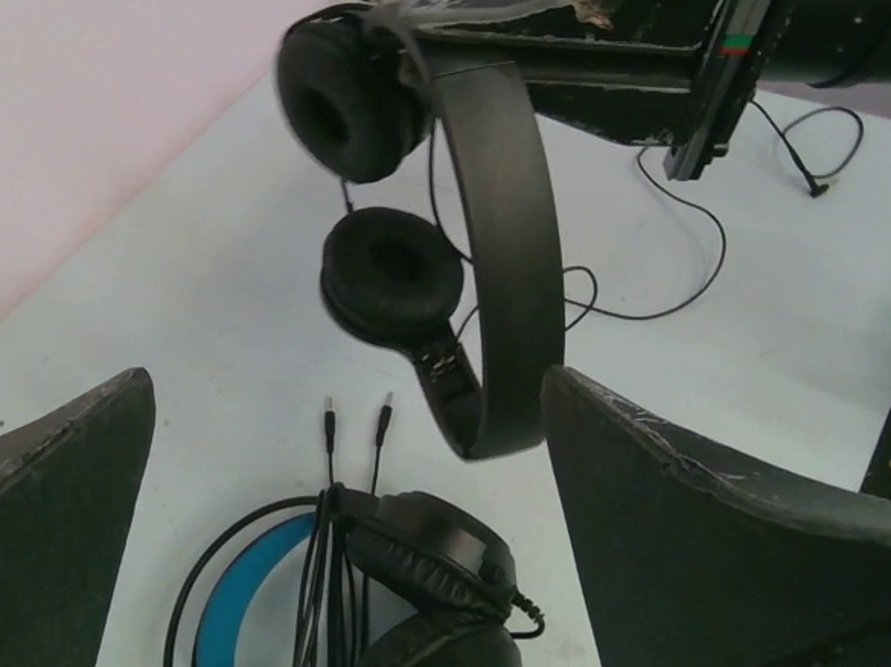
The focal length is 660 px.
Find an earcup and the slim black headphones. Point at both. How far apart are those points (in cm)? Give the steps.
Earcup: pixel (393, 264), depth ≈ 29.6 cm
Slim black headphones: pixel (361, 118), depth ≈ 24.9 cm
Difference across the image ≈ 5.5 cm
Depth difference = 29.6 − 24.9 = 4.7 cm
Distance = √(difference across the image² + depth difference²) = √(5.5² + 4.7²) = 7.2 cm
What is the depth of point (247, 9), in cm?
76.9
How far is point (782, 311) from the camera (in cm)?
49.8
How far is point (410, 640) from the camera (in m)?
0.338
